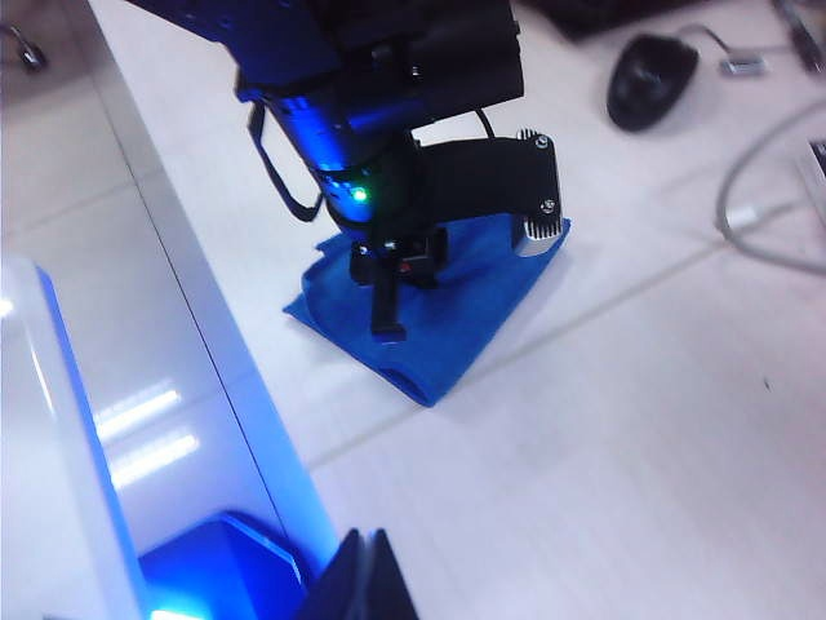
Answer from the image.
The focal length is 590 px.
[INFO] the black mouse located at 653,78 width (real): 6.0 centimeters.
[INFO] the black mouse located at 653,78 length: 9.4 centimeters.
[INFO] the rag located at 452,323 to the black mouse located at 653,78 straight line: 26.3 centimeters.
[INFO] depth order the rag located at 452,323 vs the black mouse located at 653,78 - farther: The black mouse.
